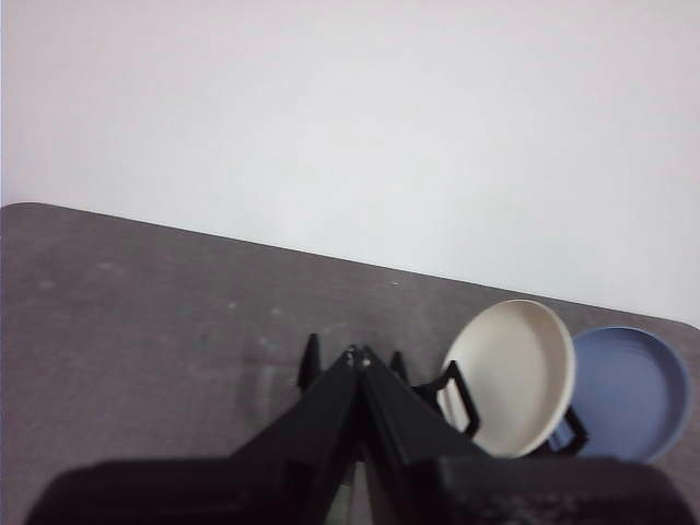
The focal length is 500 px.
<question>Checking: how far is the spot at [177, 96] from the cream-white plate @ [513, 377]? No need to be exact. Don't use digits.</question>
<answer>six hundred three millimetres</answer>
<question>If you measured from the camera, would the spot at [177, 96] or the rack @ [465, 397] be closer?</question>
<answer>the rack @ [465, 397]</answer>
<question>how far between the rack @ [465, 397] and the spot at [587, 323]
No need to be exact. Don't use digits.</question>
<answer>four hundred ninety-eight millimetres</answer>
